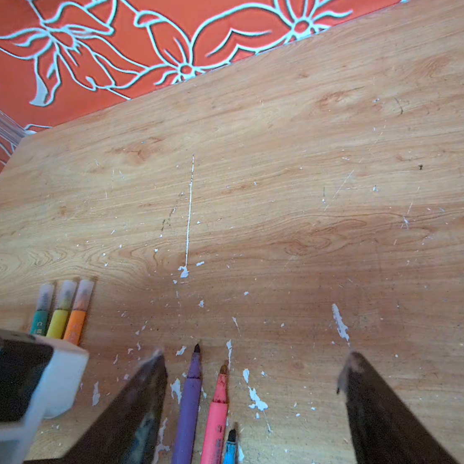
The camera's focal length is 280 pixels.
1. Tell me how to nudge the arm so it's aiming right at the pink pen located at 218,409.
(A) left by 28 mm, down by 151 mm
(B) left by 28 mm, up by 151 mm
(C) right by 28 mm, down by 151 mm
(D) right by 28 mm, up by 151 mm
A
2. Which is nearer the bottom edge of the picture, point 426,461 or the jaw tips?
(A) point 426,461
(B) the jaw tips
A
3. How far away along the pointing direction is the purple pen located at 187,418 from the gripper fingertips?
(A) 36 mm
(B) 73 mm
B
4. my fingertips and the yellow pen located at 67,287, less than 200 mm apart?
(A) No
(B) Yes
A
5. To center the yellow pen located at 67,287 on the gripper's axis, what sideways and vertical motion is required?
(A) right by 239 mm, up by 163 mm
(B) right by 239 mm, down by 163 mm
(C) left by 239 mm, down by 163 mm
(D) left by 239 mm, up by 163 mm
C
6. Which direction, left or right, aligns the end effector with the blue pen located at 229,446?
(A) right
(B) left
B
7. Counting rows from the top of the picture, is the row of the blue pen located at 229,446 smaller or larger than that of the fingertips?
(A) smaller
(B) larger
B
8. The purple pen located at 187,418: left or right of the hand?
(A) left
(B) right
A
